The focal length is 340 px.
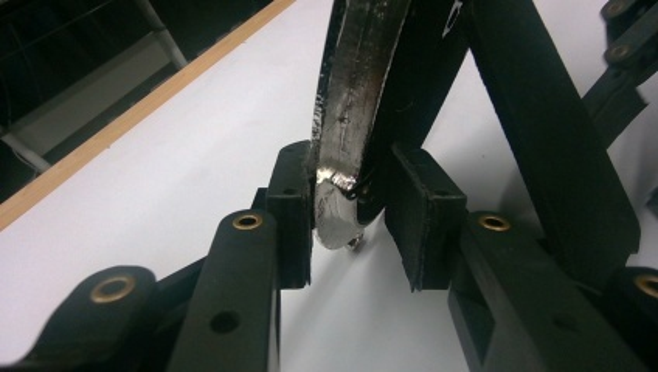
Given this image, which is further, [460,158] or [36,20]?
[36,20]

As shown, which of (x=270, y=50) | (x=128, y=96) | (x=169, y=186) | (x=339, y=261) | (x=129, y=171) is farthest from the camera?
(x=128, y=96)

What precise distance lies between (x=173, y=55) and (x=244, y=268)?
198.0cm

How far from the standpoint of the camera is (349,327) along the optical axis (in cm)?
15.1

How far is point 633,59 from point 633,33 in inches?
0.46

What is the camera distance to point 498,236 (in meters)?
0.071

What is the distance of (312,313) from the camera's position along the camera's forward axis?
0.523 ft

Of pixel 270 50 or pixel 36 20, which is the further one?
pixel 36 20

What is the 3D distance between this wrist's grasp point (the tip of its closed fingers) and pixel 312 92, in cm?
20.6

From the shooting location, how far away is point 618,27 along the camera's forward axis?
14.2cm

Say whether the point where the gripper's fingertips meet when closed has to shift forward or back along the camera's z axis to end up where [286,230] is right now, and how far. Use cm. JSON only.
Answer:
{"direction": "back", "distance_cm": 2.5}

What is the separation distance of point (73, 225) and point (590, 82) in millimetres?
379

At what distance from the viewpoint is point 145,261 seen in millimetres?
211

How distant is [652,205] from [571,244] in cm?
8.1

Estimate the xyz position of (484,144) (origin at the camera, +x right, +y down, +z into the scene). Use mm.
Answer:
(94, -25, 203)

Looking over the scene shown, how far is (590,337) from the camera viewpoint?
0.161 feet

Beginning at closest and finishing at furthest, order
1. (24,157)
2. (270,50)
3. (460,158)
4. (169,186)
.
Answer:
(460,158) < (169,186) < (270,50) < (24,157)

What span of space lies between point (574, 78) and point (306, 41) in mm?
263

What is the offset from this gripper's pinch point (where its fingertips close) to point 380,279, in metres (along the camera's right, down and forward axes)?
(0.020, 0.050, 0.055)

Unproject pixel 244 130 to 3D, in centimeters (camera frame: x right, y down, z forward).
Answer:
(-7.1, -4.7, 28.3)

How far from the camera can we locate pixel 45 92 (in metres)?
1.473

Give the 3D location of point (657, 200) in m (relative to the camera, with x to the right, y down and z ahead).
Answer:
(0.146, 0.006, 0.150)

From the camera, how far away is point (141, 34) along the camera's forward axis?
1.736 m

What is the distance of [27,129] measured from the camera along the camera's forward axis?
1.305 metres

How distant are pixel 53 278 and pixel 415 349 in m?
0.235

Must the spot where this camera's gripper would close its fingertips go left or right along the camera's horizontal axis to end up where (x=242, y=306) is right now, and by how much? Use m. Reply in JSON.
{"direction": "left", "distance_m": 0.019}
